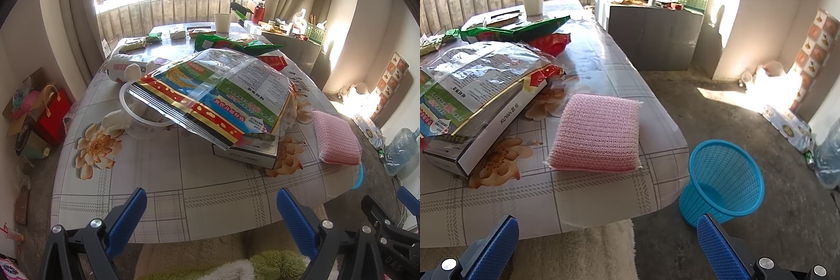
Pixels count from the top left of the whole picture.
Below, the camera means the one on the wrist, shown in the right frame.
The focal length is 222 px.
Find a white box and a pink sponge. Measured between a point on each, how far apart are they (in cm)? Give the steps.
White box: pixel (484, 143), depth ≈ 20.0 cm
Pink sponge: pixel (599, 136), depth ≈ 20.1 cm
Difference across the image ≈ 11.8 cm
Depth difference = 20.1 - 20.0 = 0.1 cm
Total distance = √(difference across the image² + depth difference²) = √(11.8² + 0.1²) = 11.8 cm
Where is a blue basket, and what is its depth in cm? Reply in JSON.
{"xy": [725, 180], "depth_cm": 69.2}
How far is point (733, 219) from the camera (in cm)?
68.9
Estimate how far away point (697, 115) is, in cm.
102.4
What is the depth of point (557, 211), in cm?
19.2
